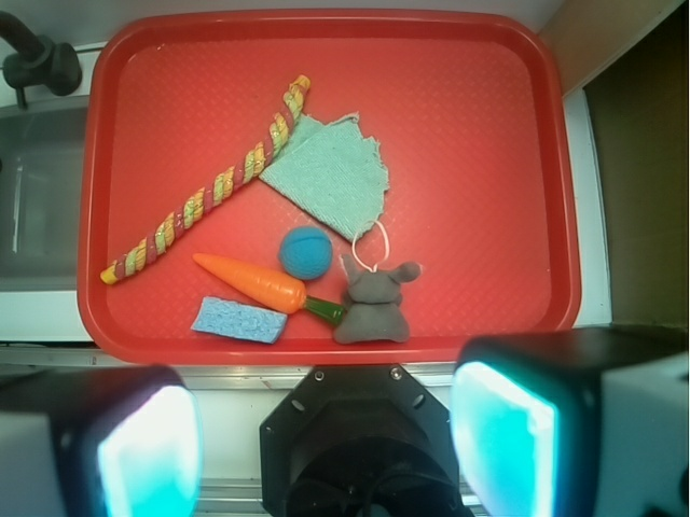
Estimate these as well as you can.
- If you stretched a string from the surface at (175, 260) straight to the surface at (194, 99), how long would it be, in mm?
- roughly 139 mm
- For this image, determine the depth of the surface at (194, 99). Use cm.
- Its depth is about 29.8 cm.
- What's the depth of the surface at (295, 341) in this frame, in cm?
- 27.3 cm, roughly.
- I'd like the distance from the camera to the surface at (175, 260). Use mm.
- About 283 mm from the camera.
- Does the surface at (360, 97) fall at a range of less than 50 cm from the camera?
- Yes.
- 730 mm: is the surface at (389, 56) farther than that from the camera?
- No.
